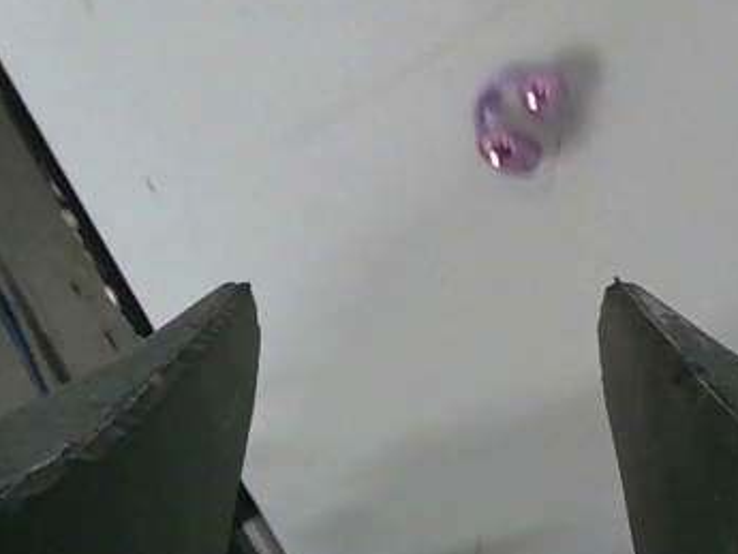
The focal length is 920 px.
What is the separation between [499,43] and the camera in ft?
0.816

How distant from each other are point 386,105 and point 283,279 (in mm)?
74

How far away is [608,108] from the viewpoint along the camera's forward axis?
24.0 centimetres

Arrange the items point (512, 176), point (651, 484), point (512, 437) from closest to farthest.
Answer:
point (651, 484), point (512, 176), point (512, 437)

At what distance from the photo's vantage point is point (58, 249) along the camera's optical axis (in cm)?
35.8

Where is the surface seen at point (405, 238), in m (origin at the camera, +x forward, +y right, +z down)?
(0.284, 0.012, -0.012)

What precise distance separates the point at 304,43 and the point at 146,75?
0.065 m

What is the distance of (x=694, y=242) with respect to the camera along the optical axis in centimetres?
24.1

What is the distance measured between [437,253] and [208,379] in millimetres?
171

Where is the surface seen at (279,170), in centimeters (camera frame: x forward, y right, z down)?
(29.9, -2.9, -3.5)

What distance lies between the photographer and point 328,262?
0.990 ft

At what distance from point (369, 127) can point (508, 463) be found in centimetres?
11.4

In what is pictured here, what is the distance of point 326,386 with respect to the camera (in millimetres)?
319

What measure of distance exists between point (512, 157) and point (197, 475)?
0.510 ft

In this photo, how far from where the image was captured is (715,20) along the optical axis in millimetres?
219

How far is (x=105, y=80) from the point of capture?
322 mm

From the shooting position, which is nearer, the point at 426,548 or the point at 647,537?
the point at 647,537

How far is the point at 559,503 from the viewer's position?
29.0 centimetres

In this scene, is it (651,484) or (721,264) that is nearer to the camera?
(651,484)

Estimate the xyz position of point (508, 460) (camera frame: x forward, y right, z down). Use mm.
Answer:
(294, 44, 57)

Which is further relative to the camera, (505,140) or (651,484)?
(505,140)

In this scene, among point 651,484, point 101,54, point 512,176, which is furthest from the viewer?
point 101,54

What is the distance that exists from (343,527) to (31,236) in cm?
16.2
